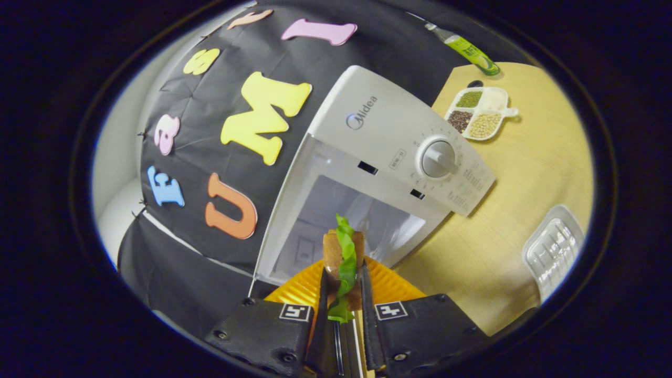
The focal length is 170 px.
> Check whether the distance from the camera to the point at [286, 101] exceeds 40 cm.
Yes
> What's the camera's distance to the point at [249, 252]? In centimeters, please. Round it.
Roughly 84 cm
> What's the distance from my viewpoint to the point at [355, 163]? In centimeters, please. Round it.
Roughly 17 cm
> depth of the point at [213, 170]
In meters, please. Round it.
Roughly 0.62 m
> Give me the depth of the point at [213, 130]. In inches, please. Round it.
Roughly 21 in
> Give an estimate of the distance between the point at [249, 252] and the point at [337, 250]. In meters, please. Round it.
Roughly 0.94 m
